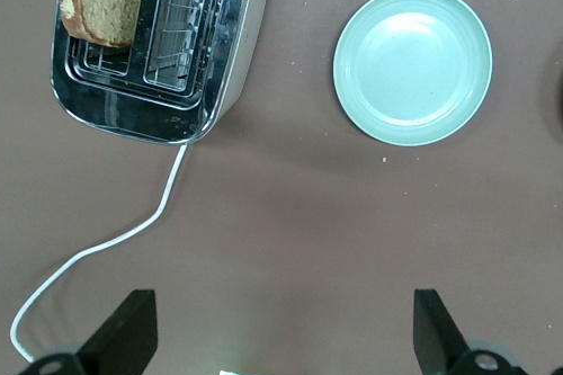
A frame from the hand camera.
[request] If the frame stays fixed, which way must the picture move to put the metal toaster in the centre, left or right? Answer in JSON.
[reply] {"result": "right"}
[request] Measuring sideways from the pale mint-green plate at (x=412, y=61), which edge of the frame, left or right, could a ruler reach only in the longest distance? Answer in JSON.
[reply] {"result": "left"}
